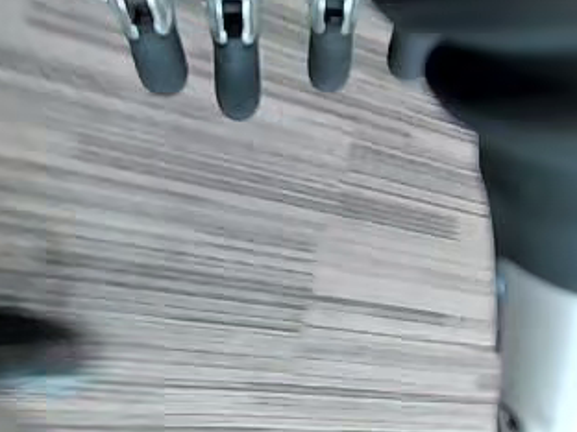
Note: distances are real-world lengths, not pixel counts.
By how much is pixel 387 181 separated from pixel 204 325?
1.006 ft

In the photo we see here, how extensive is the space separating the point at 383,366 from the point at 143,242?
0.394 metres

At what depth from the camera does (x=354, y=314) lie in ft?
2.532

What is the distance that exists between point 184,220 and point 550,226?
0.601 metres

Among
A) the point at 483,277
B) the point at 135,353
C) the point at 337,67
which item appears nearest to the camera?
the point at 337,67

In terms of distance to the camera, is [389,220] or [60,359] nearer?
[60,359]

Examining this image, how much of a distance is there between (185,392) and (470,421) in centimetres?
47.9

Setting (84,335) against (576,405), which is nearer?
(576,405)

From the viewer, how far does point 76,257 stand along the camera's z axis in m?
0.601

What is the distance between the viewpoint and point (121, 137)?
59.6 centimetres

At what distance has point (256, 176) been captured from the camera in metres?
0.674

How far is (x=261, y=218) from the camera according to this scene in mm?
688

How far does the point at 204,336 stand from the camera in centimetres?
68.4

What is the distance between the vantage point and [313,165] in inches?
27.74

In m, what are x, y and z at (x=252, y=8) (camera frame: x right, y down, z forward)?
(-0.010, -0.060, 0.159)

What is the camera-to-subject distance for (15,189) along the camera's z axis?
1.844 feet

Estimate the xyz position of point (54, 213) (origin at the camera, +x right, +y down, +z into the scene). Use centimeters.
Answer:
(-23.9, -0.4, 58.2)

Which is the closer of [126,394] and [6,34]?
[6,34]

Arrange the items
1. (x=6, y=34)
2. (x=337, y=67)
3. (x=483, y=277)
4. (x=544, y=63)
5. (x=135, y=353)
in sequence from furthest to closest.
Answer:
(x=483, y=277) > (x=135, y=353) > (x=6, y=34) > (x=337, y=67) > (x=544, y=63)

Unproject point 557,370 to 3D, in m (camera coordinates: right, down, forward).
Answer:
(0.035, 0.020, 0.073)

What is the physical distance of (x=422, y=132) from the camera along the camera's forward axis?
0.771m

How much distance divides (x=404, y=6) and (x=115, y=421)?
68.3 cm

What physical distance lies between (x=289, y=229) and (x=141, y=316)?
0.204 meters
